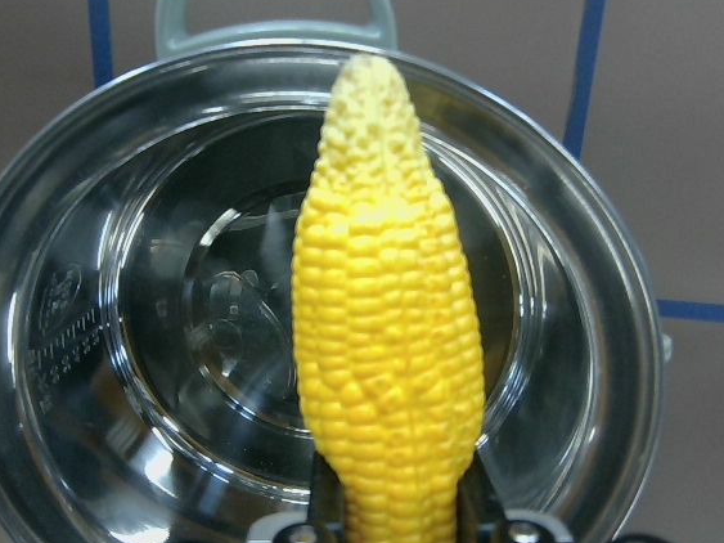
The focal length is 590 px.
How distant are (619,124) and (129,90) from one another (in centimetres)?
23.7

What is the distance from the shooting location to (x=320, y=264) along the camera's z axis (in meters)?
0.126

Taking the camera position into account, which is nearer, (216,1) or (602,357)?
(602,357)

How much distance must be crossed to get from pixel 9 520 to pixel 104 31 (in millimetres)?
221

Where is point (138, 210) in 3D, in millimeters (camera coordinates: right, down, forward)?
(-99, -27, 260)

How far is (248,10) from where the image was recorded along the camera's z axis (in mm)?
286

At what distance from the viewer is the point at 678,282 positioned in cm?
32.5

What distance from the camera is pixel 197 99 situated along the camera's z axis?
0.174 m

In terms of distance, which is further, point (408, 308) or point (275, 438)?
point (275, 438)

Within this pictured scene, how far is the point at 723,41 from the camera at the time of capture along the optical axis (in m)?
0.289

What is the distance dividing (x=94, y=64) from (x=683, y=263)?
32.3 cm

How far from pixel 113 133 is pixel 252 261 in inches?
4.78

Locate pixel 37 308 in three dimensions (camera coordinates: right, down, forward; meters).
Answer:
(-0.115, 0.013, 0.209)

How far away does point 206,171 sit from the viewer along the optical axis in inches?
10.36

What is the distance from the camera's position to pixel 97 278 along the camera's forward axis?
0.255 metres

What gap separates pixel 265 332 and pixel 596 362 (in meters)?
0.159

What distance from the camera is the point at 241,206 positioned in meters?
0.279

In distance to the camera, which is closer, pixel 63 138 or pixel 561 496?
pixel 63 138

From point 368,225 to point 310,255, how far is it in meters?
0.014

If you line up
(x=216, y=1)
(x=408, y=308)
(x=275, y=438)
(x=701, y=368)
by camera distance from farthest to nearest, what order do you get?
(x=701, y=368) > (x=275, y=438) > (x=216, y=1) > (x=408, y=308)

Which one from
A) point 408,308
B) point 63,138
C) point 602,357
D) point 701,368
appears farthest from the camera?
point 701,368

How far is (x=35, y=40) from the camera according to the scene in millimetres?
290

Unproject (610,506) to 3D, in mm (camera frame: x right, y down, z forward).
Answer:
(88, 83, 212)
